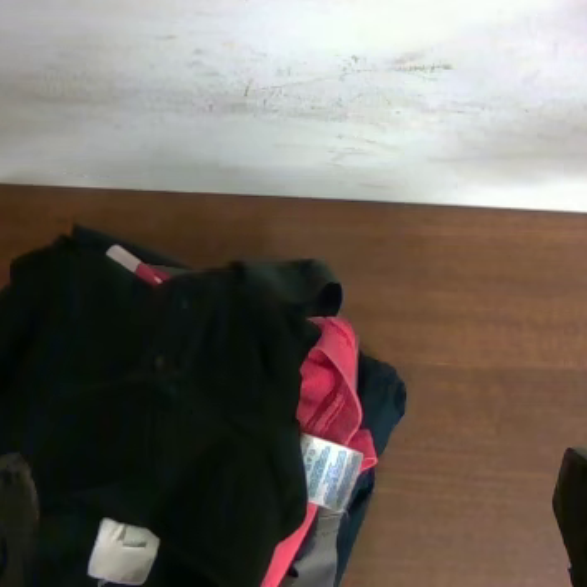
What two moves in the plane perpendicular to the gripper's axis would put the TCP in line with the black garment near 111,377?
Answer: It's 10.0 centimetres left and 9.6 centimetres down.
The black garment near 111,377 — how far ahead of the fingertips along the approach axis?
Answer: 16.6 centimetres or so.
